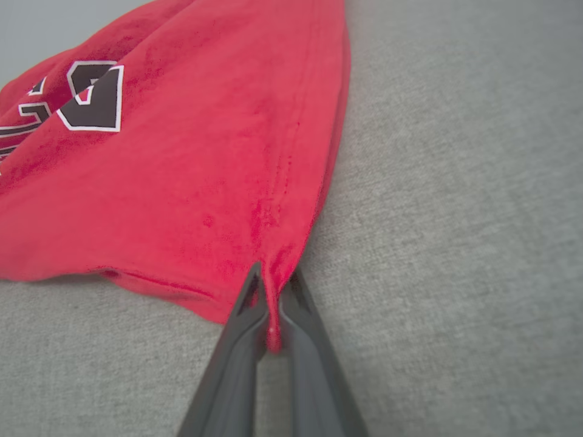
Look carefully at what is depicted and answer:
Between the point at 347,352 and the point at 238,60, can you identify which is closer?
the point at 347,352

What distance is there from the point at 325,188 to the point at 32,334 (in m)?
0.14

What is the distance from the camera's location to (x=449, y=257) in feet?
0.25

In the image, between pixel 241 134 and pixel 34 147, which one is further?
pixel 34 147

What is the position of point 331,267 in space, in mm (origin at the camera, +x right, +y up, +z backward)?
(11, -14, -88)

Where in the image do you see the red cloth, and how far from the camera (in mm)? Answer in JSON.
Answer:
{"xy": [197, 175], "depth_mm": 126}

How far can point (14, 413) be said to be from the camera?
4.02 inches

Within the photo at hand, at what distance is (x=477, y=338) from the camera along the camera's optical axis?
0.07m

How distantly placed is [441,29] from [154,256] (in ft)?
0.47

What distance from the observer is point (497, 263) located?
73 millimetres

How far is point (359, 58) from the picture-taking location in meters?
0.13

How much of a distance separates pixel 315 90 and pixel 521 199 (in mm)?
78

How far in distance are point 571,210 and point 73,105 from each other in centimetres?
23.2

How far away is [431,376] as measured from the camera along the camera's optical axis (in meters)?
0.07

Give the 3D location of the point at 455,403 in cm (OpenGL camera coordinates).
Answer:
(3.4, -3.8, -6.4)

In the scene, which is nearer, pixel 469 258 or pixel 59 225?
pixel 469 258

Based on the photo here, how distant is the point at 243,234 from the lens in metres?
0.10

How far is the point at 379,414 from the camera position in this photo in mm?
67
